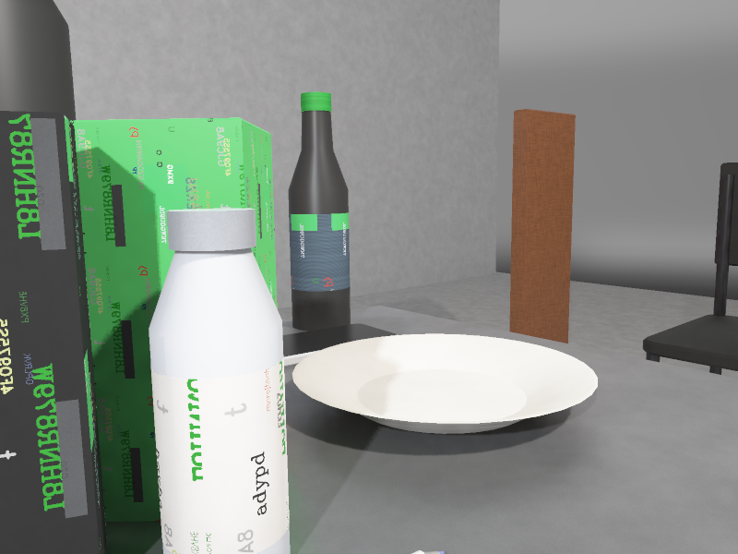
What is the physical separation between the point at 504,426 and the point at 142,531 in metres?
0.202

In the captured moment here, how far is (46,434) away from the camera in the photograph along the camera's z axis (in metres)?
0.205

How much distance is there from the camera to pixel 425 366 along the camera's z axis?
0.472m

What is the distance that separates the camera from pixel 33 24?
1.045ft

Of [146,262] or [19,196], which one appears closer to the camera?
[19,196]

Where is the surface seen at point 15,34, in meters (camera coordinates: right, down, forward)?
(-0.177, -0.121, 0.311)

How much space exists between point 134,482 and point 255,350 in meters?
0.103

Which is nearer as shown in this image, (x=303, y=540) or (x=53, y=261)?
(x=53, y=261)

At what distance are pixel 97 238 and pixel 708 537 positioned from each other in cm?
27.1

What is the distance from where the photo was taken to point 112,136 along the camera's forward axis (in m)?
0.242

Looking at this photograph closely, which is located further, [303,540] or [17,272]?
[303,540]

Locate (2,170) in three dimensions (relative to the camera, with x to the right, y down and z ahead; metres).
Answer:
(-0.112, -0.033, 0.191)

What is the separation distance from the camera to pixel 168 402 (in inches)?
8.15

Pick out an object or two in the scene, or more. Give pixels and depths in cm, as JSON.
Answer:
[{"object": "plate", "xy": [445, 381], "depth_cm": 43.9}, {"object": "bottle", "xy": [219, 391], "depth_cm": 20.3}]

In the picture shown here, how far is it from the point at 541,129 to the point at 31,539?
2011 millimetres

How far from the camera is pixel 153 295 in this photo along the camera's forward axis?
25.1cm

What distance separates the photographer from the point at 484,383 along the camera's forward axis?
17.06 inches

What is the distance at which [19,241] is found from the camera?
0.195 meters
